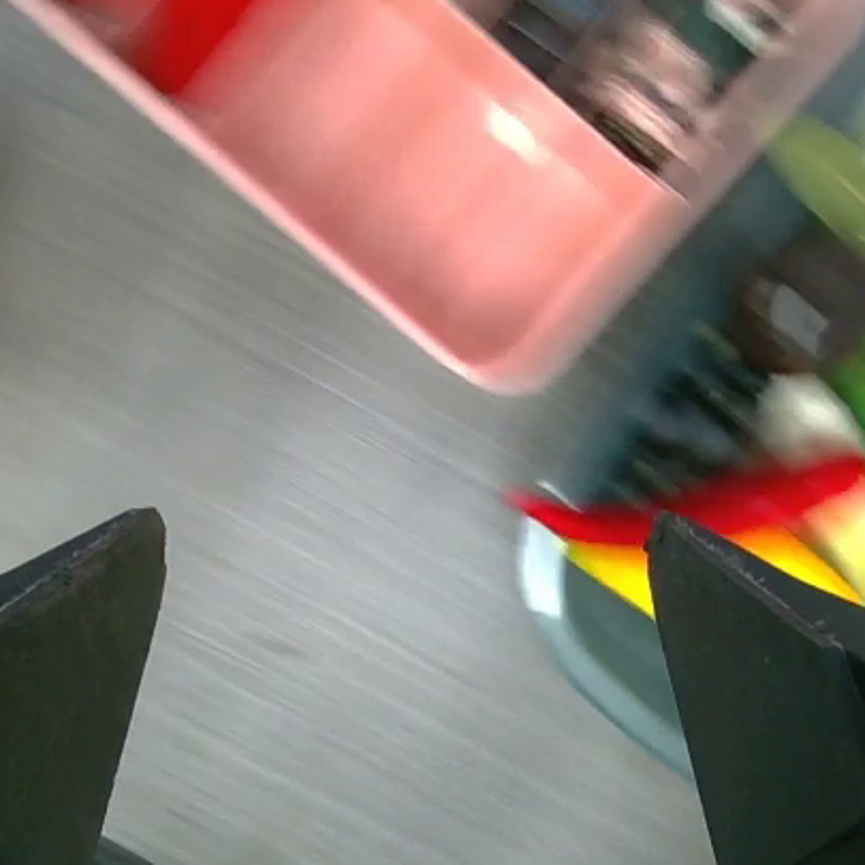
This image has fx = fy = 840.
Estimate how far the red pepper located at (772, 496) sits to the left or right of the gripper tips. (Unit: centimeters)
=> Roughly 15.8 centimeters right.
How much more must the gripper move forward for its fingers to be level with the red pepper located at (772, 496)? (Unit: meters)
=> 0.132 meters ahead.
